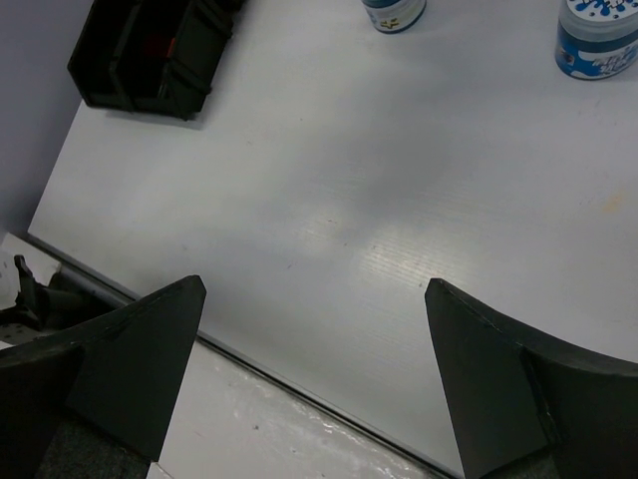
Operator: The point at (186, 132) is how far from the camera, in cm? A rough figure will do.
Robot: Approximately 56 cm.
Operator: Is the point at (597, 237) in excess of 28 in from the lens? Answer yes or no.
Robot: No.
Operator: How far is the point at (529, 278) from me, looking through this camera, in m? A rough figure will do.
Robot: Approximately 0.32 m.
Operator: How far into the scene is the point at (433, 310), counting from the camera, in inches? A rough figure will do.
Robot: Approximately 5 in.
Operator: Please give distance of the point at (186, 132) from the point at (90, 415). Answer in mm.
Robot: Approximately 536 mm.
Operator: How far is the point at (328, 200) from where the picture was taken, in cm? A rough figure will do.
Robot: Approximately 43 cm.
